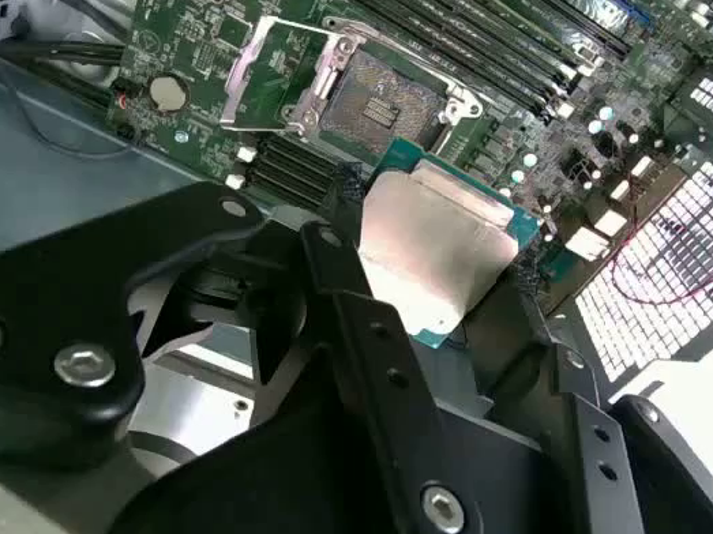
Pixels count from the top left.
<question>Which is nearer to the camera, would you say: the cpu @ (435,248) or the surface at (496,491)?</question>
<answer>surface at (496,491)</answer>
<question>Which is nearer to the camera, would you say: the surface at (374,199) or the surface at (536,59)?</question>
<answer>surface at (374,199)</answer>
<question>Which is nearer to the camera, would you say: the surface at (303,187) or the surface at (479,68)?</question>
<answer>surface at (479,68)</answer>
<question>Which is nearer to the camera, would you say: the surface at (87,249) or the surface at (566,221)?</question>
<answer>surface at (87,249)</answer>
<question>Estimate the real-world distance between the surface at (374,199) and the surface at (479,68). (in cm)</question>
<answer>19.6</answer>
